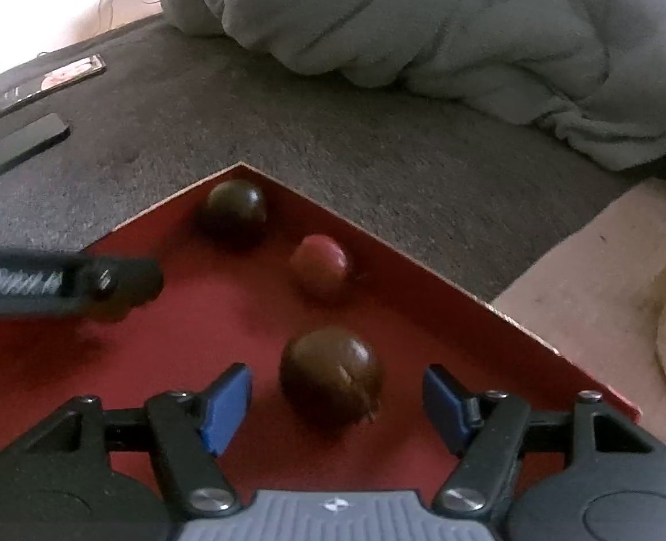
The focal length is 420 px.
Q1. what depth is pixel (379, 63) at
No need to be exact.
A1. 31 cm

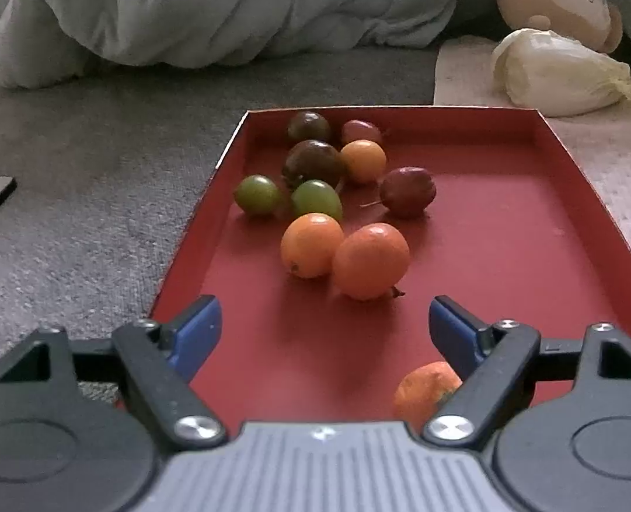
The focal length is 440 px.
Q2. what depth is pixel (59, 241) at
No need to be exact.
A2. 27 cm

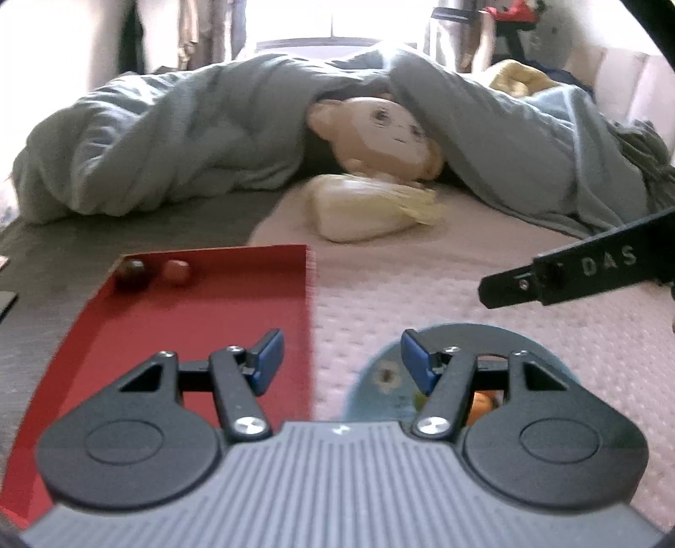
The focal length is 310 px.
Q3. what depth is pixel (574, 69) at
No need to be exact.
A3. 104 cm

